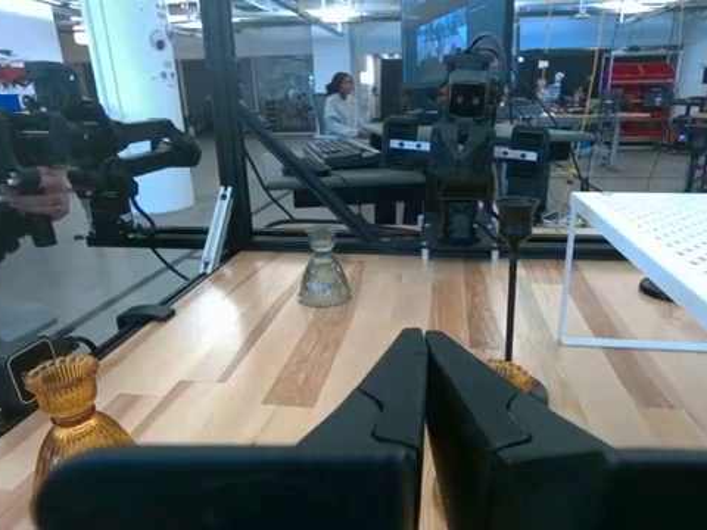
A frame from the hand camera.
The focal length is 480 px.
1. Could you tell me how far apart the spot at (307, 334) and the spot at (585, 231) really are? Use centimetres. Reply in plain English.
A string stretched from the spot at (307, 334) to the spot at (585, 231) would measure 53 centimeters.
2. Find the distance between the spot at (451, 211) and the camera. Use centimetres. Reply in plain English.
Looking through the camera, the spot at (451, 211) is about 73 centimeters away.
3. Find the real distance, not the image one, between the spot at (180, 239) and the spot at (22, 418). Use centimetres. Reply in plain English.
The spot at (180, 239) and the spot at (22, 418) are 44 centimeters apart.
